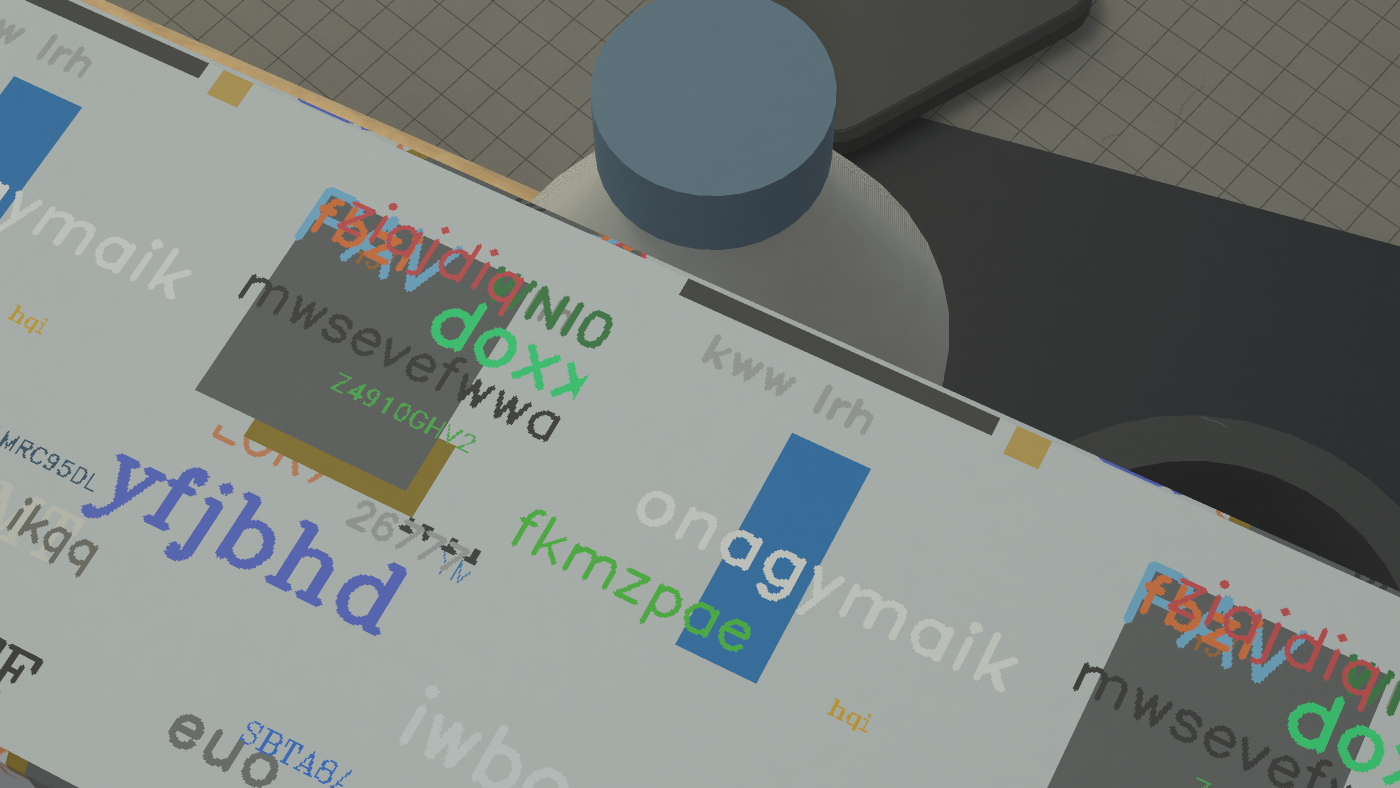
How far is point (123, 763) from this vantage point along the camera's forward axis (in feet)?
0.60

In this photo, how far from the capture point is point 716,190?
1.002 ft

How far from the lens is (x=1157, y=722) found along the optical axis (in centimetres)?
18.3

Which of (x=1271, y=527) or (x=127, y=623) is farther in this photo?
(x=1271, y=527)

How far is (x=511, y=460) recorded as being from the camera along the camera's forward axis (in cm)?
19.3

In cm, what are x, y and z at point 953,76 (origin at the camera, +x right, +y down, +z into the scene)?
(5.3, -6.7, 54.0)

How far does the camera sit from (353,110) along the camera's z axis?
52.4 cm

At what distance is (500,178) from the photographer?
51.3cm

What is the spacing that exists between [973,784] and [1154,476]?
12.33 inches

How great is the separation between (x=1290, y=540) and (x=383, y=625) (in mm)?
340

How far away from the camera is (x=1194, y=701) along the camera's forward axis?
184mm

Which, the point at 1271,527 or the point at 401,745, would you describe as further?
the point at 1271,527

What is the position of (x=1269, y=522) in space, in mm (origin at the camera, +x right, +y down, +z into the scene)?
(110, 25, 496)

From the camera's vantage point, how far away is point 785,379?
0.20 m

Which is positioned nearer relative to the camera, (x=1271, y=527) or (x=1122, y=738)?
(x=1122, y=738)

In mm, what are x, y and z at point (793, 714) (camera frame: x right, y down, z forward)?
(7, 23, 184)

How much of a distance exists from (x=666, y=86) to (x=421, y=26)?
25.5cm

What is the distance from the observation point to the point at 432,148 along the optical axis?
0.52 m

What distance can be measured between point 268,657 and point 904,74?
0.37m

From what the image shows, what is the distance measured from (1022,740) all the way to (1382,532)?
1.017 ft
